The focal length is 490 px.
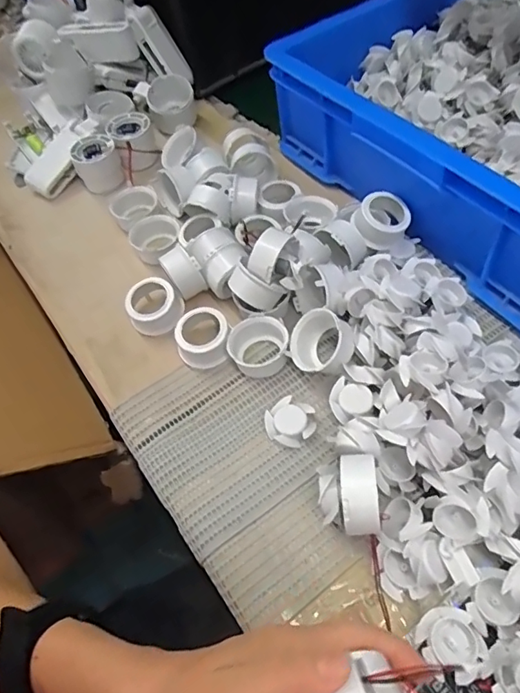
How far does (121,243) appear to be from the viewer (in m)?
0.54

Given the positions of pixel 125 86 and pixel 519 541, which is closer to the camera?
pixel 519 541

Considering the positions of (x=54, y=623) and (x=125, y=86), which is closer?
(x=54, y=623)

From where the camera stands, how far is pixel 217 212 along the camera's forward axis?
1.678ft

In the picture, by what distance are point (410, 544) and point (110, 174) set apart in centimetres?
51.7

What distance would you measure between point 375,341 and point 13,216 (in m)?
0.46

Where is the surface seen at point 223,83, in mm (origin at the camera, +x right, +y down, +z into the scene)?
(-52, -377, 710)

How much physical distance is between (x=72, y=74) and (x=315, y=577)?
0.65 meters

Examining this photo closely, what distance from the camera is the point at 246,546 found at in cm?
36.0

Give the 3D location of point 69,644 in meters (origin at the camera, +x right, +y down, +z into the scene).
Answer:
(-0.104, 0.163, 0.271)

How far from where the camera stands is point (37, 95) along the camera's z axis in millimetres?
661

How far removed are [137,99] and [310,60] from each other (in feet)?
0.80

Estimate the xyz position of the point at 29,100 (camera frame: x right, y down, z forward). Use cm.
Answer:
(-31.1, -33.1, 66.7)

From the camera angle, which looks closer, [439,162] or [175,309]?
[439,162]

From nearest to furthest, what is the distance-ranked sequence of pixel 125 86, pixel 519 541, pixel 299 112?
pixel 519 541, pixel 299 112, pixel 125 86

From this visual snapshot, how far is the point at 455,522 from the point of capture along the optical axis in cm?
33.1

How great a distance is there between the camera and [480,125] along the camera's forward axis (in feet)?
1.69

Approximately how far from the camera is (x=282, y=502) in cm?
37.7

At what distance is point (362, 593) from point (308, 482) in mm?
85

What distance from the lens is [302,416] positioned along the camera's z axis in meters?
0.40

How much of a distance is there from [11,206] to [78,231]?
0.344 feet

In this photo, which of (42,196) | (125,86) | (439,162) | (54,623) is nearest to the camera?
(54,623)

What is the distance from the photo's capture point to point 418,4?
57.7 centimetres
